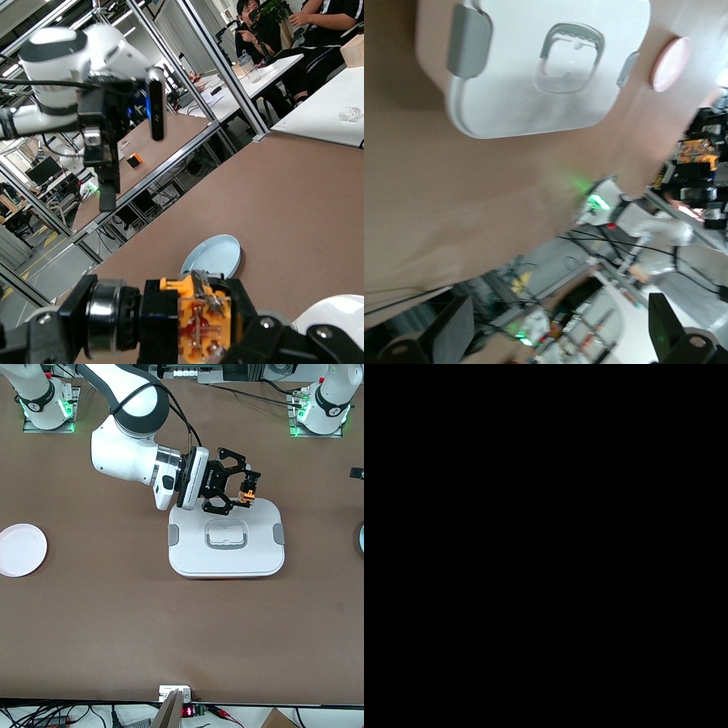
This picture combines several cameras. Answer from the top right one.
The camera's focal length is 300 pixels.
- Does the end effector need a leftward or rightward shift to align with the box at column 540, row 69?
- That's left.
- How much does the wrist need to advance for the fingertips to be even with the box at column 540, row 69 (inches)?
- 8.7 in or so.
